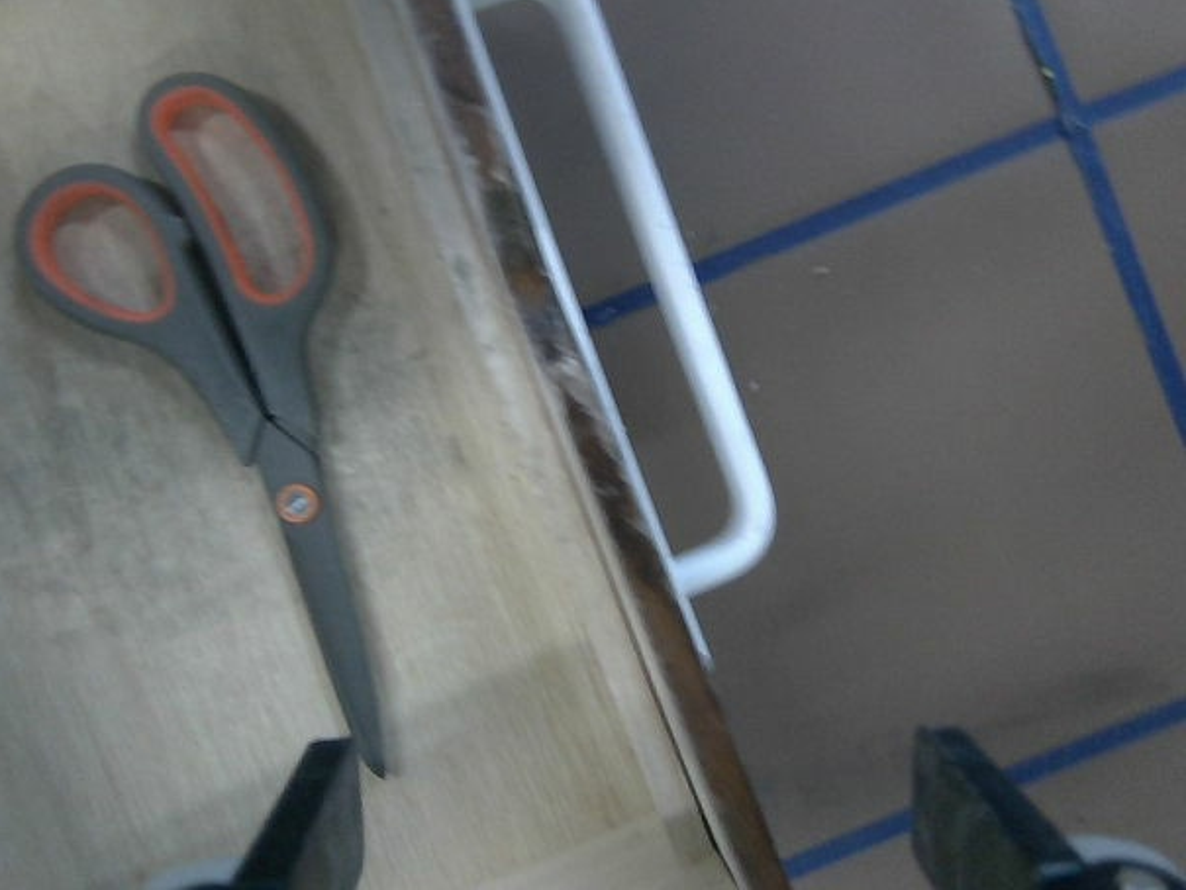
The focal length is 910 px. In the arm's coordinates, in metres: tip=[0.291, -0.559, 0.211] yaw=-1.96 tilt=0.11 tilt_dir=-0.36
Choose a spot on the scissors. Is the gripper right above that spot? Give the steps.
Scissors: at (208, 277)
Where the gripper would land: (614, 657)
Offset right in the image ≈ -0.107 m
Offset up in the image ≈ 0.100 m
Image right, in the arm's axes = (cos(yaw), sin(yaw)) = (cos(-1.96), sin(-1.96)) = (-0.379, -0.925)
Image up, in the arm's axes = (-sin(yaw), cos(yaw)) = (0.925, -0.379)
Move = offset right · image right + offset up · image up = -0.107 · (-0.379, -0.925) + 0.100 · (0.925, -0.379) = (0.133, 0.061) m
Goal = tip + move = (0.291, -0.559) + (0.133, 0.061) = (0.424, -0.498) m
Distance to move = √(0.133² + 0.061²) = 0.146 m
Lined up (within 0.02 m)? 0.146 ≥ 0.02, so no
